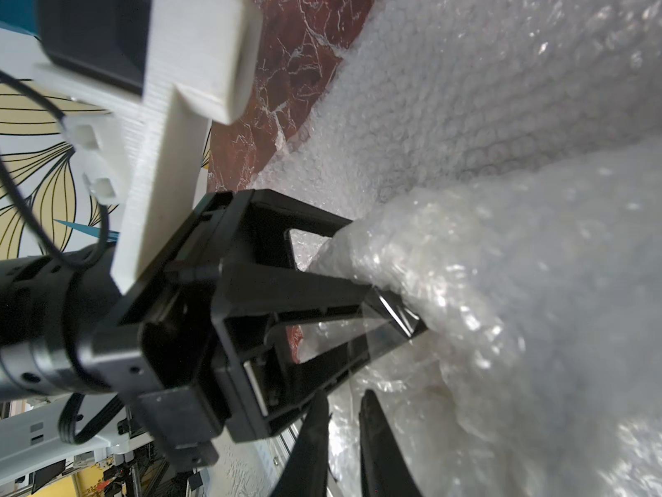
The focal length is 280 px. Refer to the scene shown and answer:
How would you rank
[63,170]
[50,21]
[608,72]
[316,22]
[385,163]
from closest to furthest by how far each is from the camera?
1. [50,21]
2. [608,72]
3. [385,163]
4. [316,22]
5. [63,170]

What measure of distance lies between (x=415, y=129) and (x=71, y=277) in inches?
7.36

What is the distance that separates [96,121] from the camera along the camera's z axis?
94mm

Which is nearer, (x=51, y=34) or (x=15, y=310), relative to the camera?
(x=51, y=34)

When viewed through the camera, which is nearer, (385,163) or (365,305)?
(365,305)

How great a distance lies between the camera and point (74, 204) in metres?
0.477

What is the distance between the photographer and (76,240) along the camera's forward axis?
0.504 metres

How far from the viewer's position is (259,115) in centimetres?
34.0

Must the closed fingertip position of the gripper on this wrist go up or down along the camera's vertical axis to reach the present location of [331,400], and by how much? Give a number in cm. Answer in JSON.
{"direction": "down", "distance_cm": 1.9}

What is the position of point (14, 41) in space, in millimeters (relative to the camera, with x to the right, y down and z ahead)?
(-395, -242, 361)

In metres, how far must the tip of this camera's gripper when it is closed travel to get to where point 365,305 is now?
0.034

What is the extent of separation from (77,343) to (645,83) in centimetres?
23.0

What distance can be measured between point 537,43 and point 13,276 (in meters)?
0.243

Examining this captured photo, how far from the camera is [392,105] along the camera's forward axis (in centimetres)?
19.0

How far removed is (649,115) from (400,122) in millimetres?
118

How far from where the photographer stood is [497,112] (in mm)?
138

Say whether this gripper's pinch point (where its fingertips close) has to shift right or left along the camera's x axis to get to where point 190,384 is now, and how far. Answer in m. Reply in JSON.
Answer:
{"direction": "left", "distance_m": 0.048}

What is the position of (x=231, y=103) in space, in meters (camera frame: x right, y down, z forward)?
(-0.030, -0.040, 0.084)

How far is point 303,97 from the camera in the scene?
27.0 cm

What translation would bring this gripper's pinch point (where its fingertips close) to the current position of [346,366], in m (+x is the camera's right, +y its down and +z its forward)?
(0.002, -0.005, 0.017)

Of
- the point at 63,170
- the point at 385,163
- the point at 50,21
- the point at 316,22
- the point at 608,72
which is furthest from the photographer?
the point at 63,170

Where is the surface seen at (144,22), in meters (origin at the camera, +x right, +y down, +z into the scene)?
(-0.047, -0.053, 0.071)

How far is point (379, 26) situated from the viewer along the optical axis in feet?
0.632

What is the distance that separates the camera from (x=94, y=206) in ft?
1.624

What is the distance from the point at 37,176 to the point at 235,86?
54.3 centimetres

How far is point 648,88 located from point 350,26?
18.7cm

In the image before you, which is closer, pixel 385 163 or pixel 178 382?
pixel 178 382
